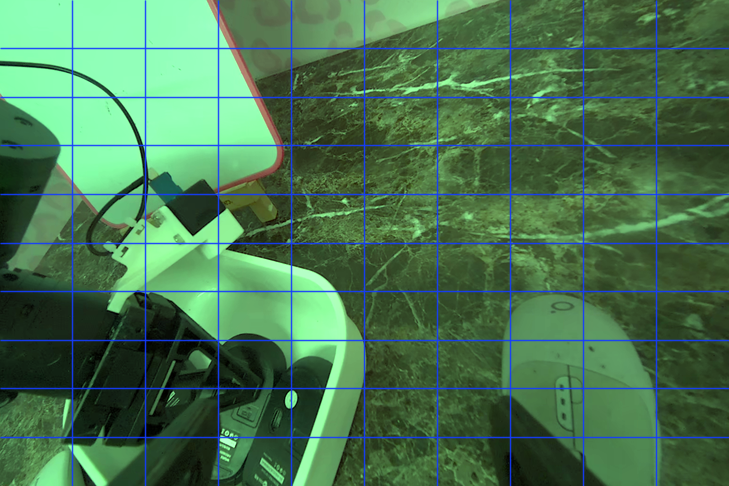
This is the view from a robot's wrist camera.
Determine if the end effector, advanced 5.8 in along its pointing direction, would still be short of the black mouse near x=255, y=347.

No.

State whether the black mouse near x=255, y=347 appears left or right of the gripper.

I'm going with left.

